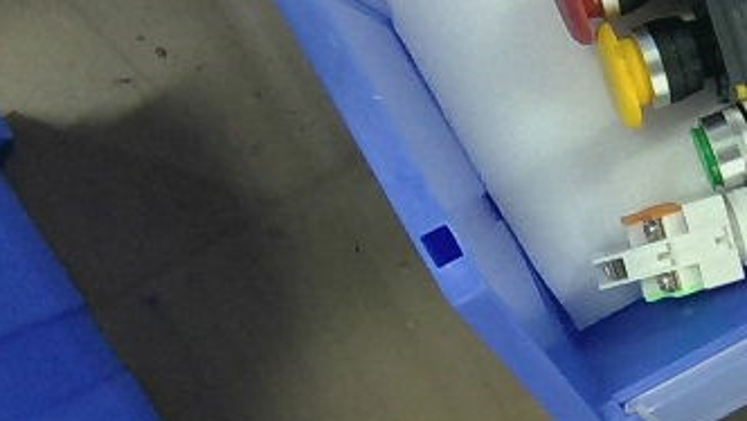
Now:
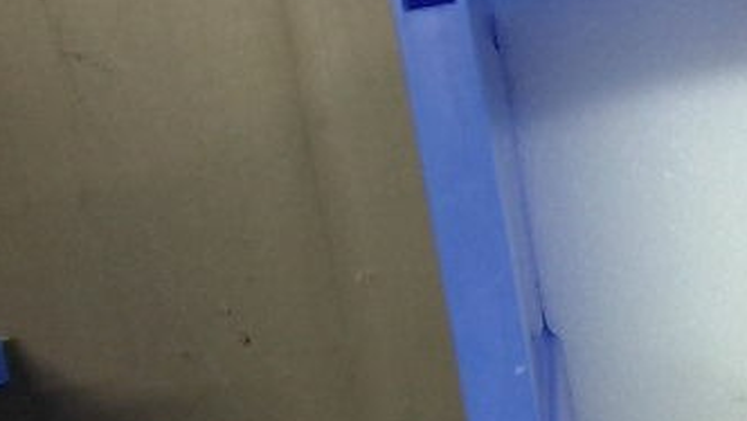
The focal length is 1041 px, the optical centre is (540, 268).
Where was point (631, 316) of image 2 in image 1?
out of view
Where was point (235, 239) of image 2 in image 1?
out of view
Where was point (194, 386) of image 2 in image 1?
[139, 97]
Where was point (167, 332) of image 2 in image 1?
[107, 67]
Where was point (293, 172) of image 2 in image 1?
out of view
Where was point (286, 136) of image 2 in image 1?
out of view
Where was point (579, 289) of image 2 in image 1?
out of view
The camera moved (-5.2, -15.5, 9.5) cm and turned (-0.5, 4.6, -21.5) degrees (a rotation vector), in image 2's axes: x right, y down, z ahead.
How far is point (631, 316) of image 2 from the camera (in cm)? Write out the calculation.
Match in image 1: out of view, so can't triangulate
Depth: about 26.1 cm
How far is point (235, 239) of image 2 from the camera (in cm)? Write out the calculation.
Match in image 1: out of view, so can't triangulate
Depth: about 27.6 cm
